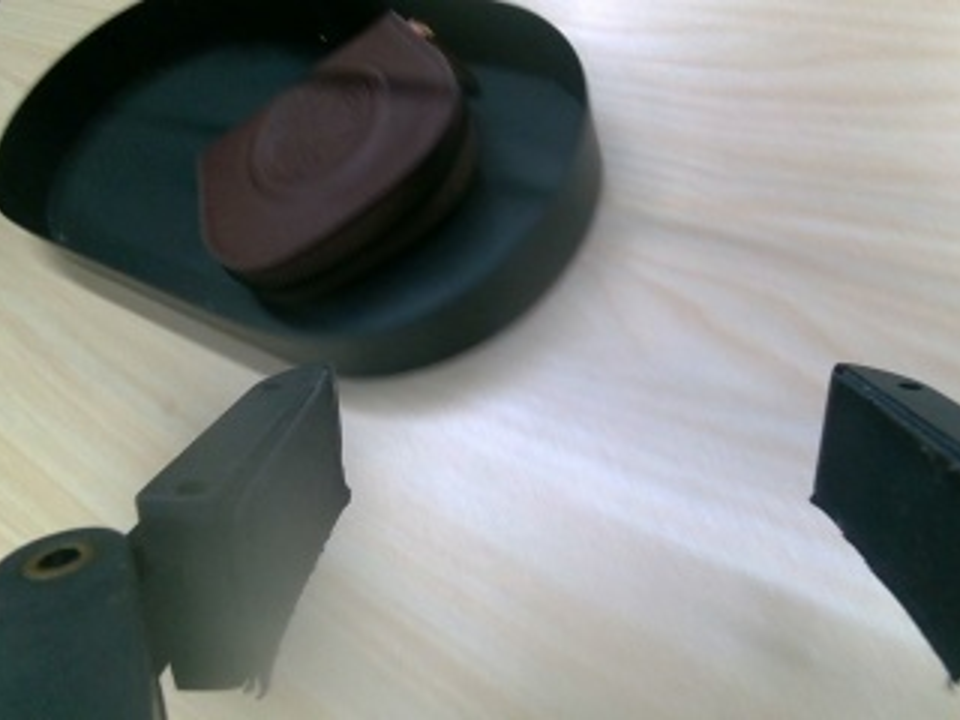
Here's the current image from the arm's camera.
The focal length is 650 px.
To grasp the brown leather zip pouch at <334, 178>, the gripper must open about 0.103 meters.
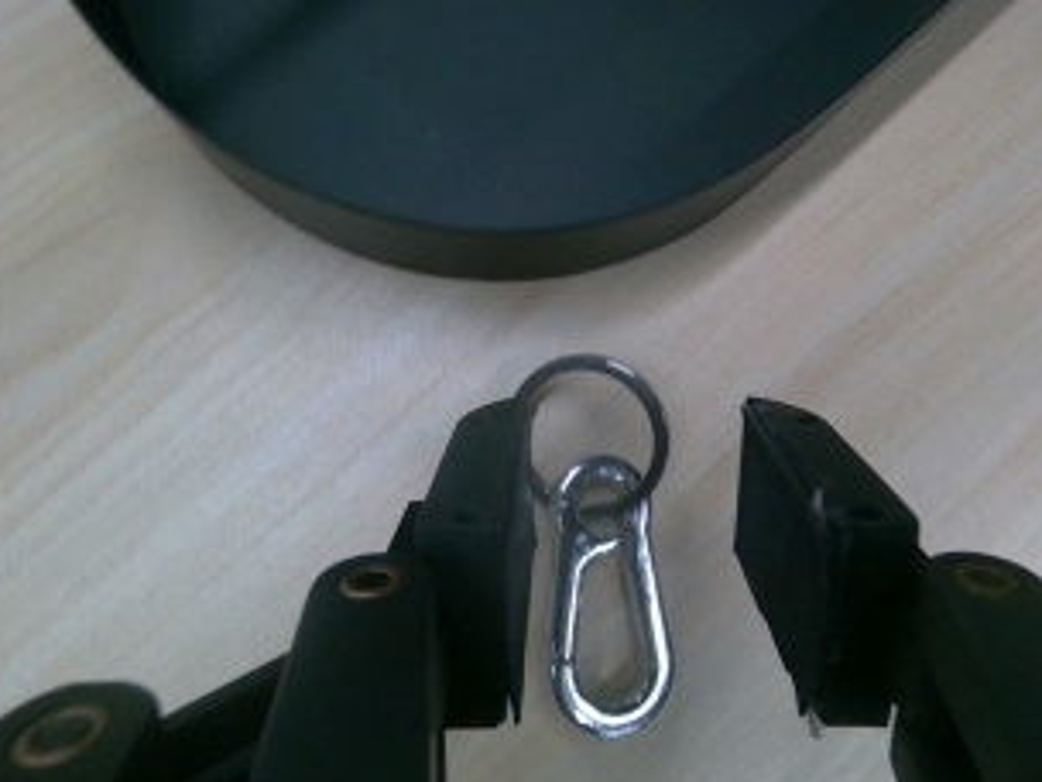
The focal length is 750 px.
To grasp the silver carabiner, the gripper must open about 0.019 meters.
